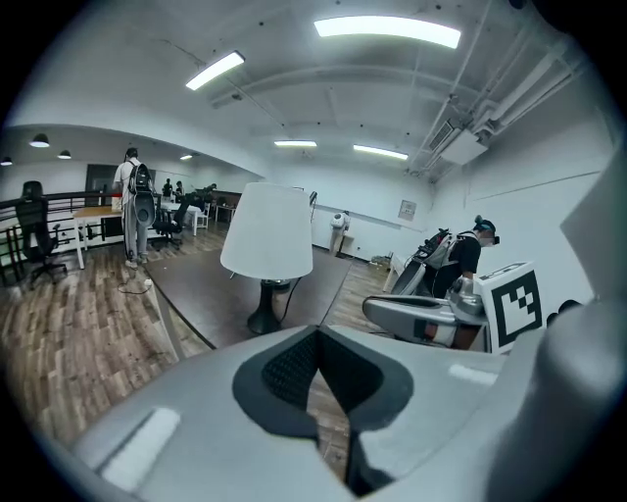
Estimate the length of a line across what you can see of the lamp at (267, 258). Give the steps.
Actual size ≈ 17.5 cm
Endpoints: (225, 245), (310, 271)
Size in pixels = √((310 - 225)² + (271 - 245)²) = 89 px
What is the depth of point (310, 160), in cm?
402.0
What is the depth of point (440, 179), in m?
2.780
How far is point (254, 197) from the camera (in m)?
0.253
